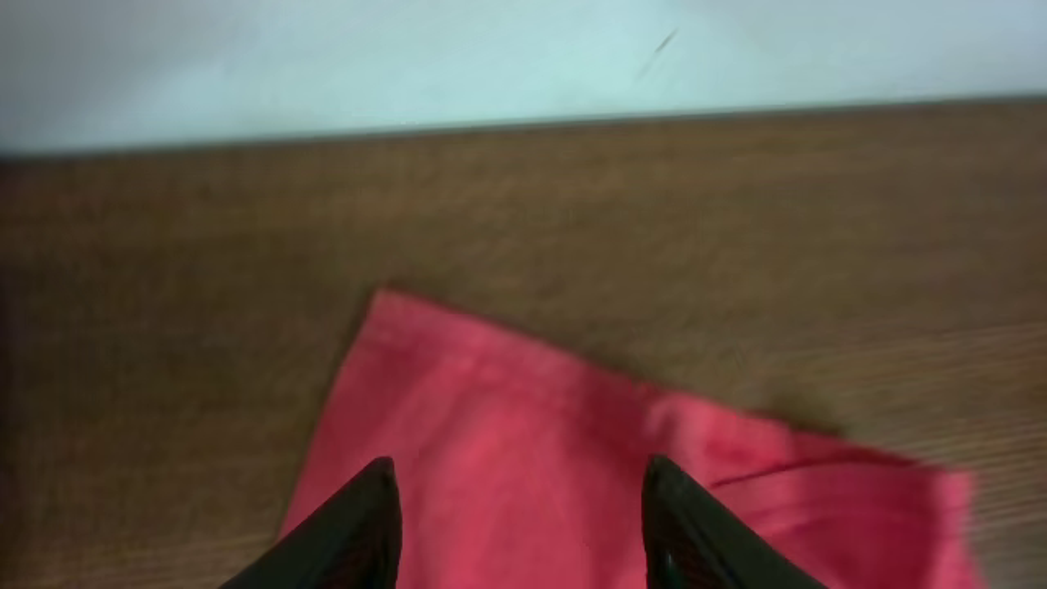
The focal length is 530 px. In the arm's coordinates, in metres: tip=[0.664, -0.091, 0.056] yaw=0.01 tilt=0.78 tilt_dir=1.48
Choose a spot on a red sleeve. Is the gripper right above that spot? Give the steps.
Red sleeve: at (540, 442)
Spot straight below the gripper: (503, 479)
Offset right in the picture ~ 0.010 m
Offset up in the picture ~ 0.010 m
Picture right, in the arm's axes = (cos(yaw), sin(yaw)) = (cos(0.01), sin(0.01)) = (1.000, 0.010)
Picture up, in the arm's axes = (-sin(yaw), cos(yaw)) = (-0.010, 1.000)
Move = offset right * picture right + offset up * picture up = 0.010 * (1.000, 0.010) + 0.010 * (-0.010, 1.000) = (0.010, 0.010) m
Goal = tip + move = (0.664, -0.091) + (0.010, 0.010) = (0.674, -0.081) m
Distance to move = sqrt(0.010**2 + 0.010**2) = 0.014 m
Lined up (within 0.02 m)? 0.014 < 0.02, so yes
